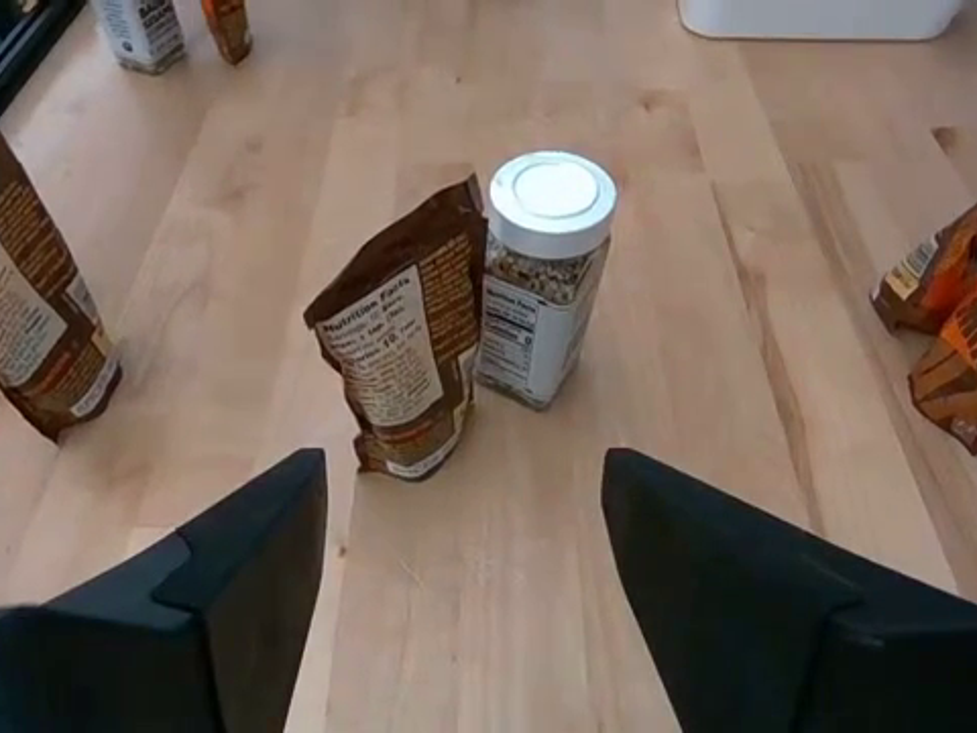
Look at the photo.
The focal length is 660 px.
Q: A person stands across from the camera looking straight at it. To that person, is the white-lidded jar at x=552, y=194 on the right or left side of the brown sachet at x=393, y=312?
A: left
Q: Which direction word would mislead someone about where the brown sachet at x=393, y=312 is relative to the white-lidded jar, left or right?
A: right
